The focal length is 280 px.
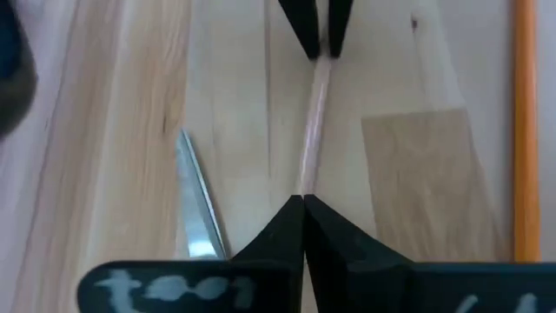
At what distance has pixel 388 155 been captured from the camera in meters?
0.124

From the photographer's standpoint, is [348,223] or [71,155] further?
[71,155]

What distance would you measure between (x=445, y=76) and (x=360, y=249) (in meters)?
0.107

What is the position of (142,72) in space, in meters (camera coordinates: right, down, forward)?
(-0.077, -0.048, 0.156)

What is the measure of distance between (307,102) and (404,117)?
0.148 ft

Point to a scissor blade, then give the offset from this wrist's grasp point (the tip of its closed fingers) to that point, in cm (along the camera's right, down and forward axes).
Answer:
[195,204], offset (-4.8, 0.2, 1.9)

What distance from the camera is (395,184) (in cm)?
12.0

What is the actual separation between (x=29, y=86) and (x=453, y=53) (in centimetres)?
23.3

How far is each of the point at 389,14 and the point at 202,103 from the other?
0.352ft

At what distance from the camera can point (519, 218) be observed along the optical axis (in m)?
0.108

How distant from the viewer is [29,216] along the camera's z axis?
13.9 centimetres

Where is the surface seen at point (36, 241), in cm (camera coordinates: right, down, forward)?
(-11.8, 4.0, 13.4)

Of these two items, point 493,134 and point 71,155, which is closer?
point 493,134

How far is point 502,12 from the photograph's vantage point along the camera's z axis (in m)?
0.137

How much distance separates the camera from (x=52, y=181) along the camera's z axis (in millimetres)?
143

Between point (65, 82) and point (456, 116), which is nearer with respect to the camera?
point (456, 116)

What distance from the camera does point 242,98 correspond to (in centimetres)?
14.2

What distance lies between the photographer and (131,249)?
12.7 cm

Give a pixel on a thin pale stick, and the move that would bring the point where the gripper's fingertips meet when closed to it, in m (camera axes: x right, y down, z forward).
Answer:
[314,122], offset (0.006, -0.037, 0.024)
